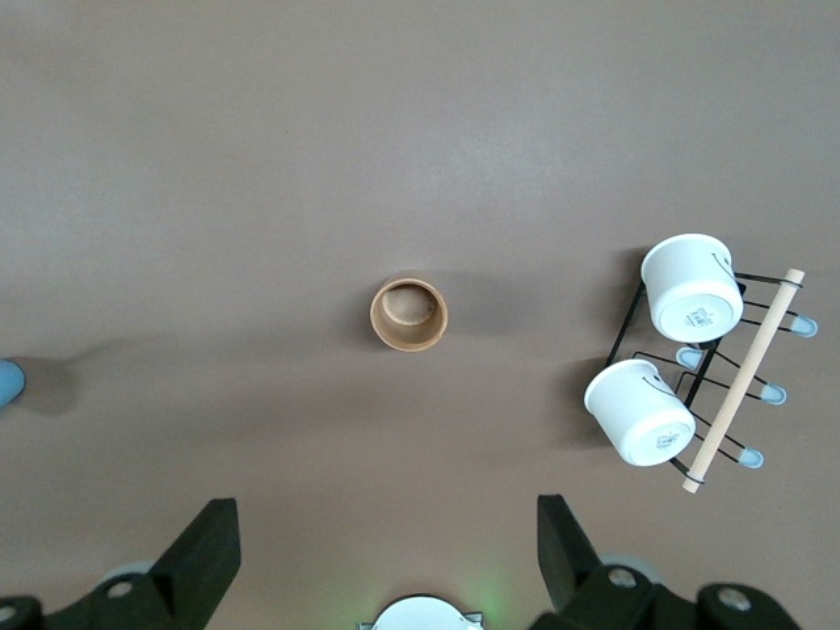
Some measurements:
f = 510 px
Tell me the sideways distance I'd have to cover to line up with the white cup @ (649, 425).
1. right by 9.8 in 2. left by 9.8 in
1. right by 9.8 in
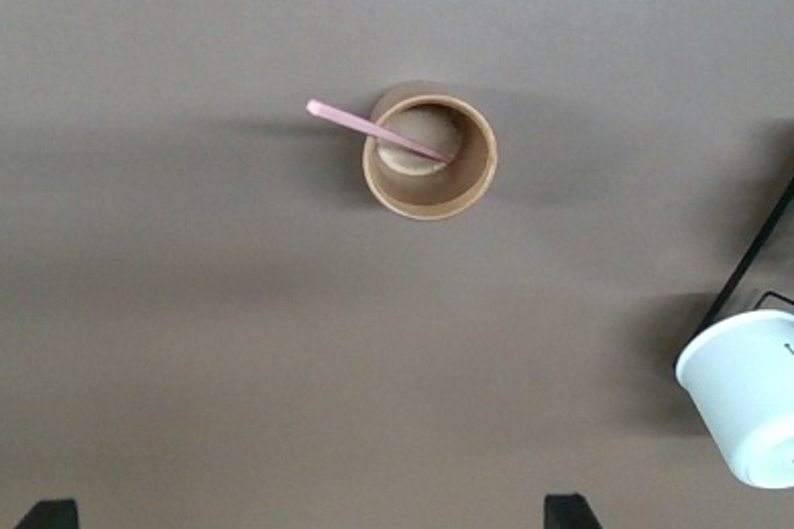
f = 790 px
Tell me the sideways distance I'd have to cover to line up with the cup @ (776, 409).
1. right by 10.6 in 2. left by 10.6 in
1. right by 10.6 in
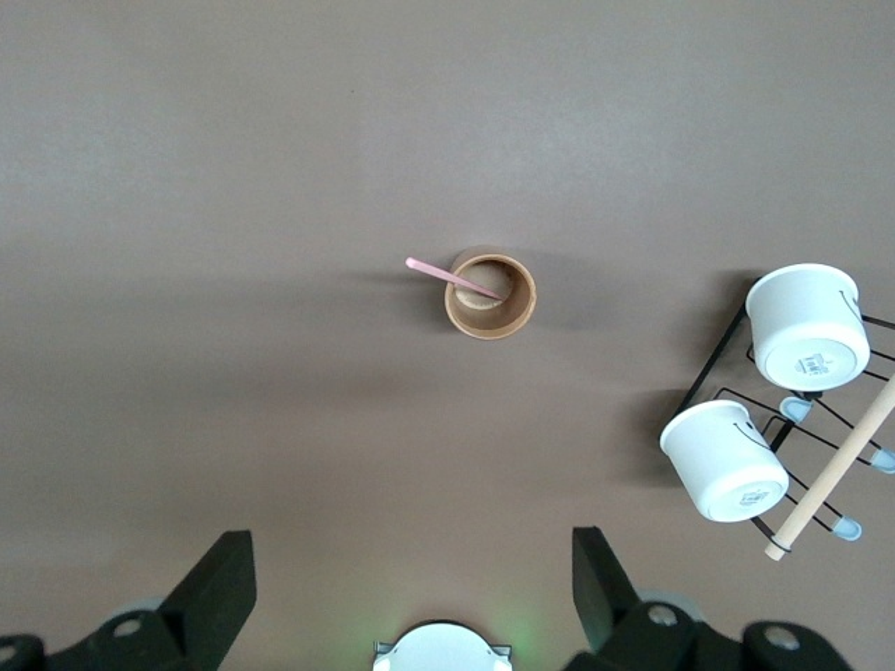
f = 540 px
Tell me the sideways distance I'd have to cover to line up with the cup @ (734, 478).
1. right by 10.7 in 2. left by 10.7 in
1. right by 10.7 in
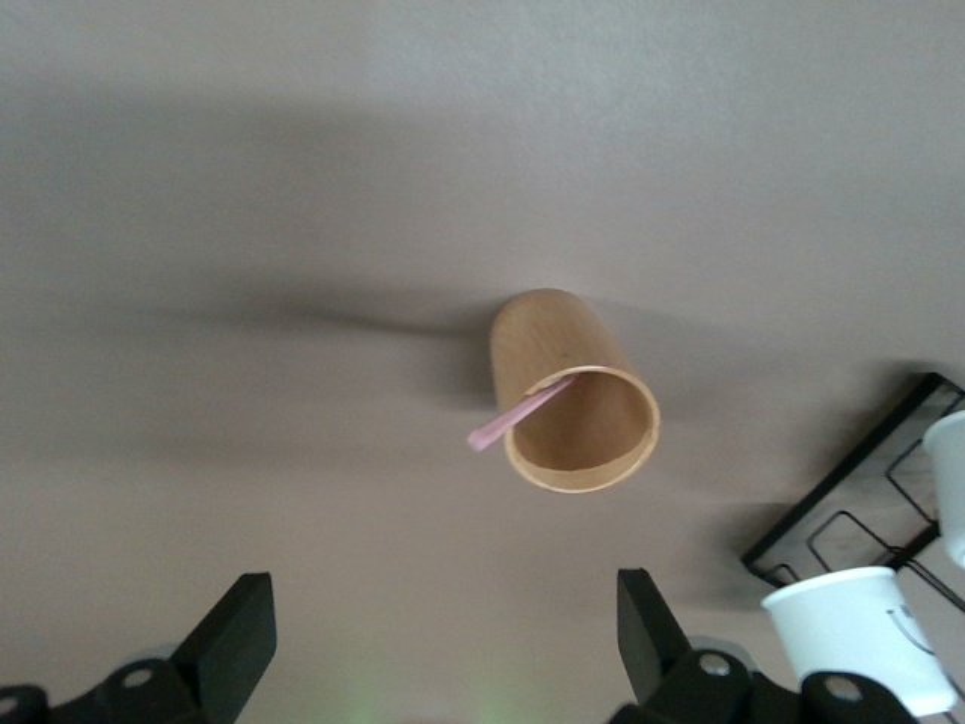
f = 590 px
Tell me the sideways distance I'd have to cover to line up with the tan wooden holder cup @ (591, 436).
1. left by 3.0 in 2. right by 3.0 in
2. right by 3.0 in
